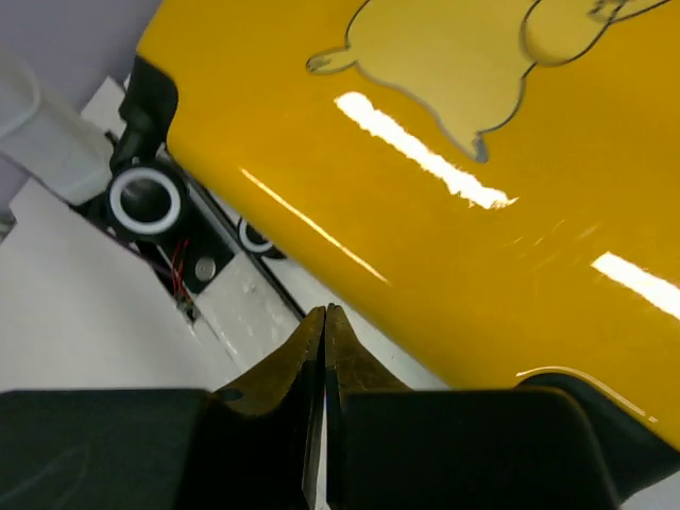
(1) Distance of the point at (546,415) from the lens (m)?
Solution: The point at (546,415) sits about 0.031 m away.
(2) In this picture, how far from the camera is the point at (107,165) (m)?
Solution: It's about 0.386 m away.
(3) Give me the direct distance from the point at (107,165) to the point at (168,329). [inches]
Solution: 8.3 in
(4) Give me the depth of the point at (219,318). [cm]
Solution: Estimated at 47.9 cm.
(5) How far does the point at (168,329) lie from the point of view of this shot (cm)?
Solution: Roughly 50.6 cm.
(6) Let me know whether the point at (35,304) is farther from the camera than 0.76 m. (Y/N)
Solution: N
